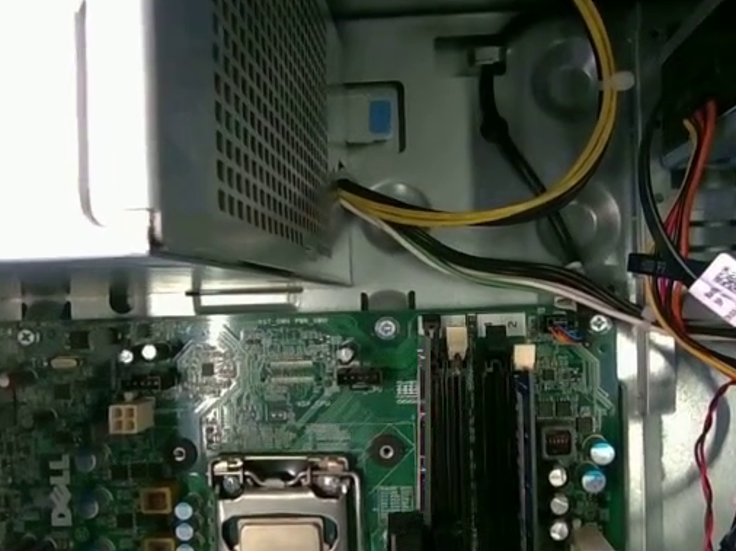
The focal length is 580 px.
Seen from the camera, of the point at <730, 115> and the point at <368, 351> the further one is the point at <368, 351>.
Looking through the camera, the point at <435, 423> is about 19.4 centimetres away.
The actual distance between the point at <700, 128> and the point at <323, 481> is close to 16.1 centimetres.
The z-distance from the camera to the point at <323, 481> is 19.9 centimetres.
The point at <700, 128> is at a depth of 15.7 centimetres.
